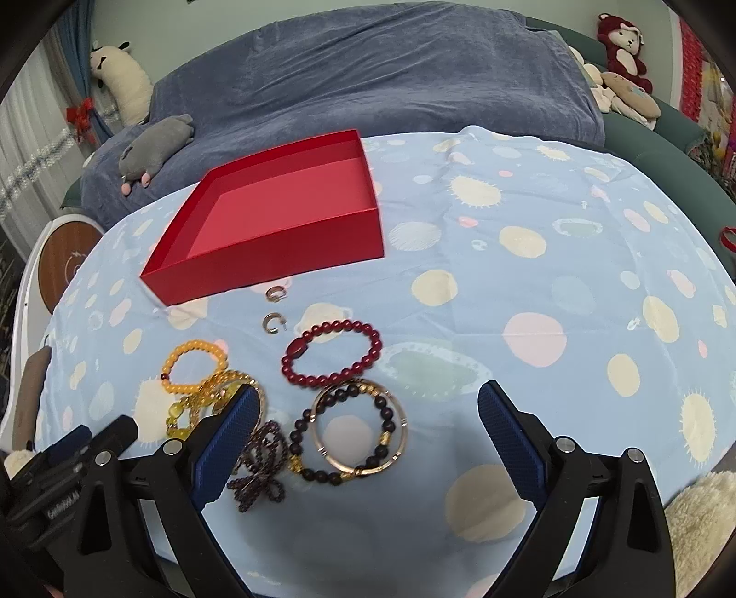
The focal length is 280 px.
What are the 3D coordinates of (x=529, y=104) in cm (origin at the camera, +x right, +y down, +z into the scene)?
(57.5, -74.1, 70.5)

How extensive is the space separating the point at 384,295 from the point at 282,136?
84.4 centimetres

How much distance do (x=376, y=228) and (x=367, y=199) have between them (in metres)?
0.10

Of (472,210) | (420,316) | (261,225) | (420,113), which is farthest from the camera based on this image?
(420,113)

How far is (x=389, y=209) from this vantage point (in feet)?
0.94

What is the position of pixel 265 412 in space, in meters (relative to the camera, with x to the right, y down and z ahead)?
(-0.069, 0.068, 0.173)

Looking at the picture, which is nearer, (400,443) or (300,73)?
(400,443)

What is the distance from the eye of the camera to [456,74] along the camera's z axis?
0.84 meters

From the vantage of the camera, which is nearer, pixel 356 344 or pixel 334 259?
pixel 356 344

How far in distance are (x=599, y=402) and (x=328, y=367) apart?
186 millimetres

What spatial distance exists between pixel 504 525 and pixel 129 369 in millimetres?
339

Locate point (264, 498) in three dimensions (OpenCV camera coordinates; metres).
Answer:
(-0.064, 0.114, 0.136)

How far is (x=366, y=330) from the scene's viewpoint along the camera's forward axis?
0.642ft

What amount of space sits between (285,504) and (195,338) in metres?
0.16

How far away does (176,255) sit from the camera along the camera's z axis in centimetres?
28.0

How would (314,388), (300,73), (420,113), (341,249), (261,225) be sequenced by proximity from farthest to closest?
(300,73)
(420,113)
(261,225)
(341,249)
(314,388)

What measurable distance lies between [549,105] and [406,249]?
1.08 m

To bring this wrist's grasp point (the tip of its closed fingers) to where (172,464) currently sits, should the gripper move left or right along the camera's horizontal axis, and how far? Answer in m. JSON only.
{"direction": "left", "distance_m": 0.056}

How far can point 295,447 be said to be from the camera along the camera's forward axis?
0.503 ft

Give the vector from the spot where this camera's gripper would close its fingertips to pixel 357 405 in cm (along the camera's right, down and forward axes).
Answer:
(-0.9, 2.2, 3.9)

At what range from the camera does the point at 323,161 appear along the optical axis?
0.38 meters

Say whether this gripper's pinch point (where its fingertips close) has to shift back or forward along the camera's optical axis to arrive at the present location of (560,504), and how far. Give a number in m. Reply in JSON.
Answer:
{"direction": "back", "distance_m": 0.086}

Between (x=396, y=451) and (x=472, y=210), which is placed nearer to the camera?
(x=396, y=451)

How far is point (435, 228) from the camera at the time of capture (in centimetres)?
25.5

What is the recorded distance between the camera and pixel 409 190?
0.31 m

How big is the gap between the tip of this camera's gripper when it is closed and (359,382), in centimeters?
4.6

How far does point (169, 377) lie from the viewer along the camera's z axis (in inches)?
7.81
